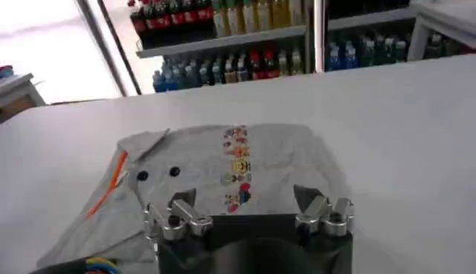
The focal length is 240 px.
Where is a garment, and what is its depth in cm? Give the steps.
Location: (243, 164)
Edges: (61, 236), (314, 135)
Span in the image = √((314 − 61)² + (236 − 135)²) = 272 px
Actual span ≈ 35.7 cm
Distance from the camera = focal length × actual span / span in the image = 240 × 35.7 / 272 = 31.5 cm
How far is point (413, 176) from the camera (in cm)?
28.8
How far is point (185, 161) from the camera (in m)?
0.366
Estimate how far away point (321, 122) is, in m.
0.404
